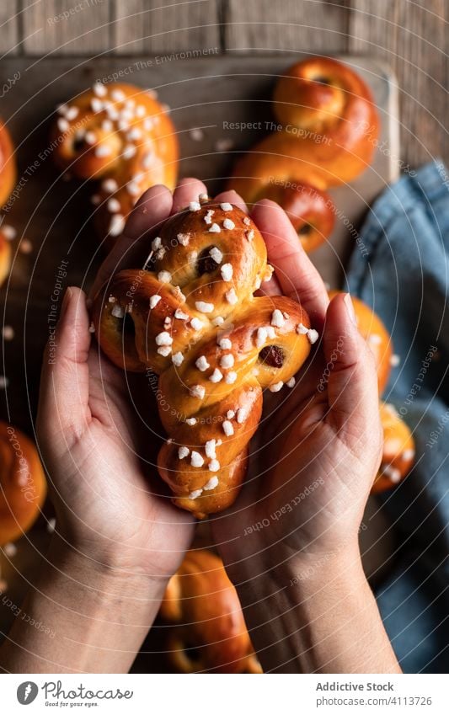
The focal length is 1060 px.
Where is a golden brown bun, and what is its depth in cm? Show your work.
Location: (204, 346)
Edges: (199, 205), (209, 513)
Apparent size = sqrt((209 - 199)^2 + (513 - 205)^2) = 308 px
Physical size: about 14.5 cm
Depth = focal length * physical size / apparent size = 1060 * 14.5 / 308 = 49.9 cm
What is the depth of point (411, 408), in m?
0.63
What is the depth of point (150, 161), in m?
0.62
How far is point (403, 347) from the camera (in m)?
0.64
